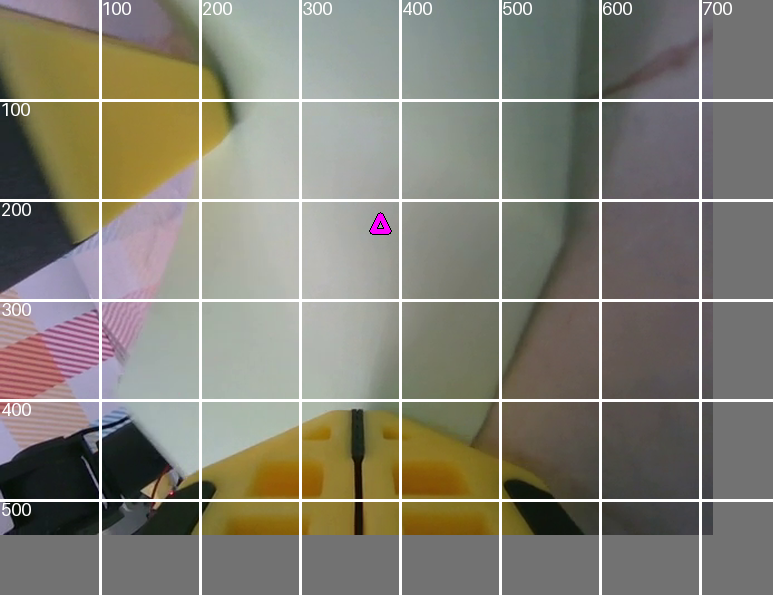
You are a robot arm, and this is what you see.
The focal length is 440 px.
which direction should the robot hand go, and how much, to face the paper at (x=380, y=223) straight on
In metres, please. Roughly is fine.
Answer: right 0.00 m and up 0.05 m
